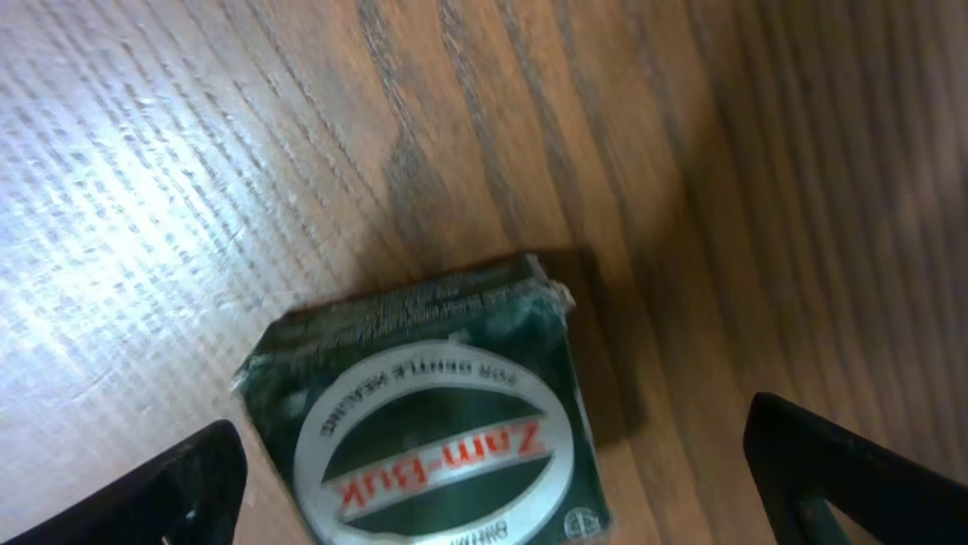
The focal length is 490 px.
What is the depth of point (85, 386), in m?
0.111
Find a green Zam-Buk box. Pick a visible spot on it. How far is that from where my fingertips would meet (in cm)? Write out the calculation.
Where the fingertips would meet: at (478, 450), depth ≈ 9.5 cm
Green Zam-Buk box: at (409, 386), depth ≈ 8.8 cm
Ahead = object depth − fingertip depth = 8.8 − 9.5 = -0.7 cm
Right of the fingertips ≈ -1.2 cm
Down from the fingertips ≈ -1.4 cm
Distance = √(ahead² + right² + down²) = √((-0.7)² + (-1.2)² + (-1.4)²) = 2.0 cm
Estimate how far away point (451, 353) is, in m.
0.088
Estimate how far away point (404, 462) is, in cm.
9.1
